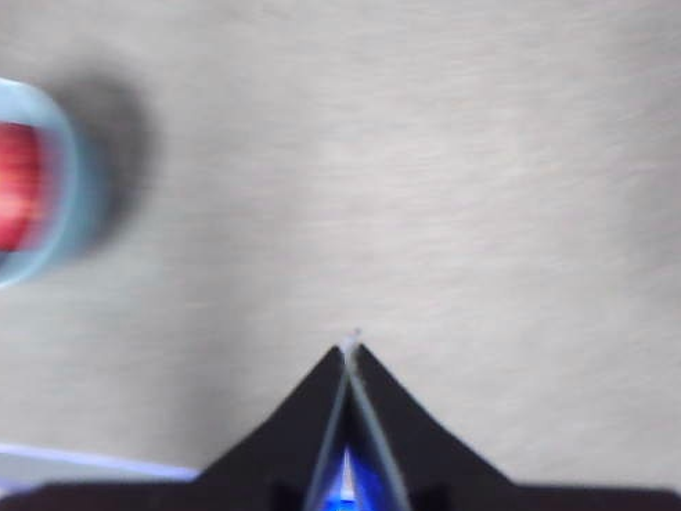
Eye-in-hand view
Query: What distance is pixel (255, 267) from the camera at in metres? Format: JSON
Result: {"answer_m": 0.343}
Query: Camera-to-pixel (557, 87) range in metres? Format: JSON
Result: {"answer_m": 0.289}
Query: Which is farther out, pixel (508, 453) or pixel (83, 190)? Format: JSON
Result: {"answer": "pixel (83, 190)"}
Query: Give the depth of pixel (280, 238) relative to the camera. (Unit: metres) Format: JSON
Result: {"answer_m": 0.339}
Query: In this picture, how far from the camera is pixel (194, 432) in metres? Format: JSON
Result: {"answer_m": 0.349}
